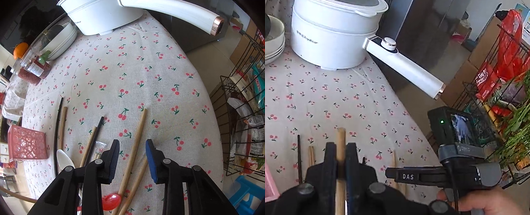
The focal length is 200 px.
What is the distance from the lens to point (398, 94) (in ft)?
3.477

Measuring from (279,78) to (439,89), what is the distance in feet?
1.155

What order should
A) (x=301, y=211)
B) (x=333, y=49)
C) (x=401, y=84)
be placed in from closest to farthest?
(x=301, y=211)
(x=333, y=49)
(x=401, y=84)

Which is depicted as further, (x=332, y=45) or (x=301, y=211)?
(x=332, y=45)

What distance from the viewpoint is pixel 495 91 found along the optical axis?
1.503 feet

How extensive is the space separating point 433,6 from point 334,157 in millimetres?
731

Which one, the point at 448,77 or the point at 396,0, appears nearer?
the point at 396,0

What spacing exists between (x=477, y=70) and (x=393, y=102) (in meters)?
0.750

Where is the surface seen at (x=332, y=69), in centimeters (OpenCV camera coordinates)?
(-15.8, -9.4, 47.7)

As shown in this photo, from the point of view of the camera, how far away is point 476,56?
40.87 inches

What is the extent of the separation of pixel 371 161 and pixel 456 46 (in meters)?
2.307

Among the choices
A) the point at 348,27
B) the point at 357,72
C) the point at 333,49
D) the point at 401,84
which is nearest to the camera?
the point at 348,27

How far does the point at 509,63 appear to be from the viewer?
422 millimetres

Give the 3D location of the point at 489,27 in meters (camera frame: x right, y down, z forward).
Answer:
(0.514, -0.399, 0.944)

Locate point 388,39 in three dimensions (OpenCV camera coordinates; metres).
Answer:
(-0.015, -0.156, 0.450)

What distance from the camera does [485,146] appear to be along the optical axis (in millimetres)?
471

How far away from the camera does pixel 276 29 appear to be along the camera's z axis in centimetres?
38.8

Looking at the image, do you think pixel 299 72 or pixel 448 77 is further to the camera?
pixel 448 77

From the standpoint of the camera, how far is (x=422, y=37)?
813 millimetres

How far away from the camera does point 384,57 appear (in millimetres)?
453

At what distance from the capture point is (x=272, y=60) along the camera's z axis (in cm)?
38.5

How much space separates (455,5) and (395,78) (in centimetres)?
50.9
